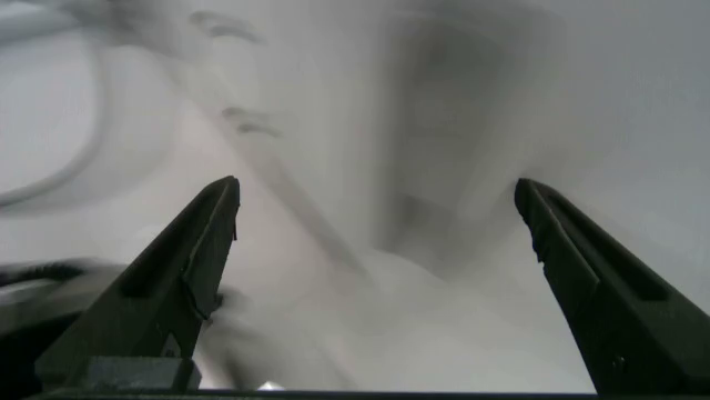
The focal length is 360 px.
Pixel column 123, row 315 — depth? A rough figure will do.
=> Estimated at 7 centimetres.
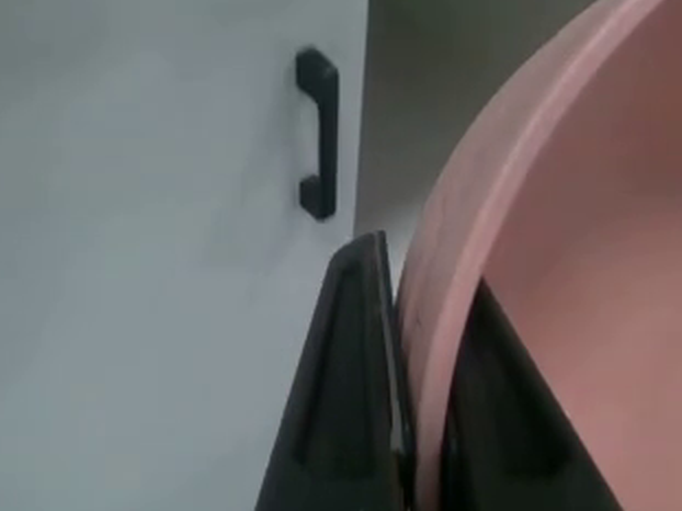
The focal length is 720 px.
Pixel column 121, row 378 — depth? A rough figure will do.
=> Estimated at 41 centimetres.
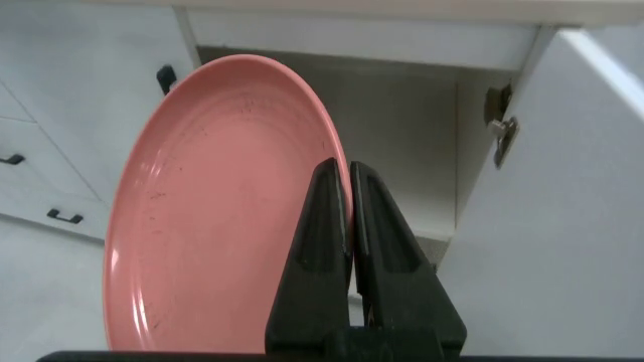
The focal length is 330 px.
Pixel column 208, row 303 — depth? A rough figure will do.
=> Estimated at 16 centimetres.
